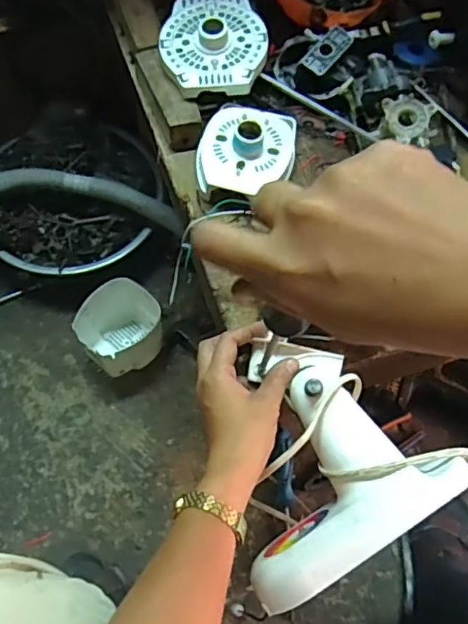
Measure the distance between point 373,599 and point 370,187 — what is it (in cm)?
68.5

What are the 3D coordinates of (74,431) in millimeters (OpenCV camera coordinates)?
(-233, 176, 824)

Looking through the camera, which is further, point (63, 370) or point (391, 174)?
point (63, 370)

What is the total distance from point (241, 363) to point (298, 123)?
0.307 metres

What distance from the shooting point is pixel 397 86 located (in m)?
0.672

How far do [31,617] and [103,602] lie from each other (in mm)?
69

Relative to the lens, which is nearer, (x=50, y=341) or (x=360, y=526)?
(x=360, y=526)

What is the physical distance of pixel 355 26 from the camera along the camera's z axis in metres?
0.714

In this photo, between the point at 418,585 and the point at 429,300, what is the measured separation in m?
0.640

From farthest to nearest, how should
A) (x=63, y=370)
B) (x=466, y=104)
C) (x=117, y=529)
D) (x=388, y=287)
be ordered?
1. (x=63, y=370)
2. (x=117, y=529)
3. (x=466, y=104)
4. (x=388, y=287)

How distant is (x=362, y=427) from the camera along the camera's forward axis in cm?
48.1

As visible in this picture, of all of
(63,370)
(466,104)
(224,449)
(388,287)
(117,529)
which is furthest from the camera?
(63,370)

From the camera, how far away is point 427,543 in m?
0.722

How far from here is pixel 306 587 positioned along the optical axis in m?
0.441

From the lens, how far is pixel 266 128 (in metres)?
0.626

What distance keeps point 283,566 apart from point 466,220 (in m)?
0.340

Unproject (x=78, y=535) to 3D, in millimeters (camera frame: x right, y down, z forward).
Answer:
(-211, 302, 760)

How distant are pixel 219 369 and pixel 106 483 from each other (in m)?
0.409

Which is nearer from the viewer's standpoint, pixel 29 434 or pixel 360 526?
pixel 360 526

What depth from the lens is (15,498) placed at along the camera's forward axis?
773mm

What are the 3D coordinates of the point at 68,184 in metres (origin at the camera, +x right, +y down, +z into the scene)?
(-0.242, -0.186, 0.831)

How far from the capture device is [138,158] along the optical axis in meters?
0.911

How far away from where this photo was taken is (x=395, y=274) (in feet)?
0.705
